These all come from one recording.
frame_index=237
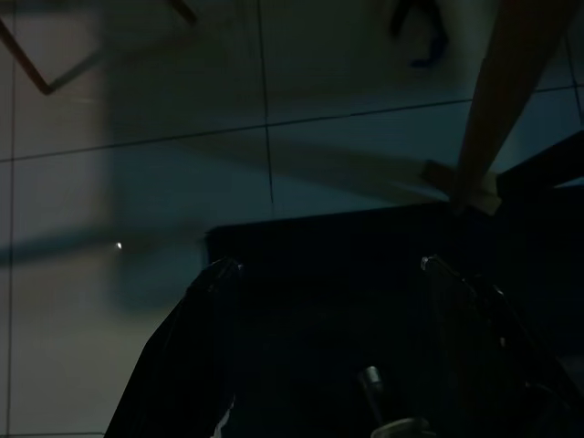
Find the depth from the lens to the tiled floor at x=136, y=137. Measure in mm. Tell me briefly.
Maybe 818 millimeters.
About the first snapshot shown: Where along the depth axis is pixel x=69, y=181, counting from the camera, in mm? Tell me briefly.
About 812 millimeters.
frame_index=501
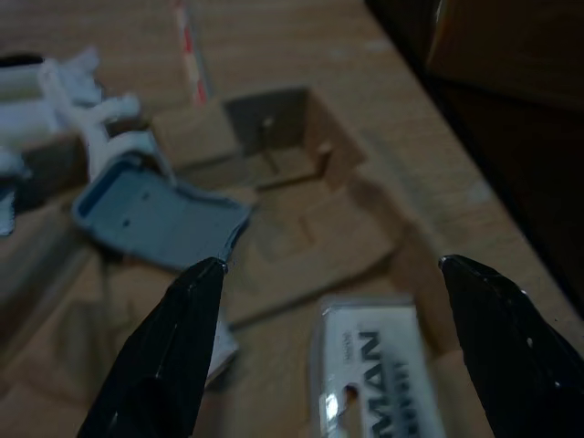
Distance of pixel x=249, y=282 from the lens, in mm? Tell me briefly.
179 millimeters from the camera.
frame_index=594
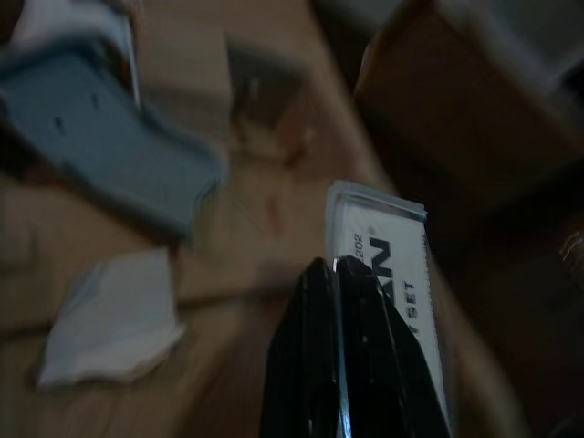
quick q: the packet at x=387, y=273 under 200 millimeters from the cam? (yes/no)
Yes.
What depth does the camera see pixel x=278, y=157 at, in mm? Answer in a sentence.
That's 219 millimeters.
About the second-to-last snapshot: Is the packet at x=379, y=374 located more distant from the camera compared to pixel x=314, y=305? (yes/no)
No.
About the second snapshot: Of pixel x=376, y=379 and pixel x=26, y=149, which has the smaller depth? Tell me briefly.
Pixel x=376, y=379, by the look of it.
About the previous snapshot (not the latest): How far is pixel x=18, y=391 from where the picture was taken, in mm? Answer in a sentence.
The camera is 135 millimeters from pixel x=18, y=391.
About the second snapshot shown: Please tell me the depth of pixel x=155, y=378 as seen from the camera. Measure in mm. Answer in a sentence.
The camera is 62 millimeters from pixel x=155, y=378.
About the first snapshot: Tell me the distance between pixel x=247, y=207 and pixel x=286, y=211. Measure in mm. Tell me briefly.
Straight line: 81 millimeters.
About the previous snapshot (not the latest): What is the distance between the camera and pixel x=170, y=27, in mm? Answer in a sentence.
The depth is 355 millimeters.
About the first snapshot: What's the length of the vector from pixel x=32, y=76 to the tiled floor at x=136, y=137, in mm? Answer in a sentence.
That's roughly 278 millimeters.
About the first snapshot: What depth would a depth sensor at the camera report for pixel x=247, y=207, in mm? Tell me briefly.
Looks like 744 millimeters.
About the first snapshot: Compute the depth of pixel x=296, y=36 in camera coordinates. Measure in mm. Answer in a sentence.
The camera is 819 millimeters from pixel x=296, y=36.
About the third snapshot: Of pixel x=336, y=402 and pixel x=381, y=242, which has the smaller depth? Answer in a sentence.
Pixel x=336, y=402 is in front.
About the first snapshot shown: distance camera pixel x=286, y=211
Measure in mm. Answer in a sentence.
That's 728 millimeters.
